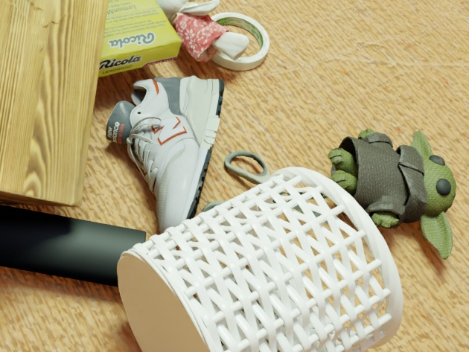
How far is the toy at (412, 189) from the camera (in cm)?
80.0
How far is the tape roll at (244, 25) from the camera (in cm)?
93.7
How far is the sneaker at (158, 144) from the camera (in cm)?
78.2
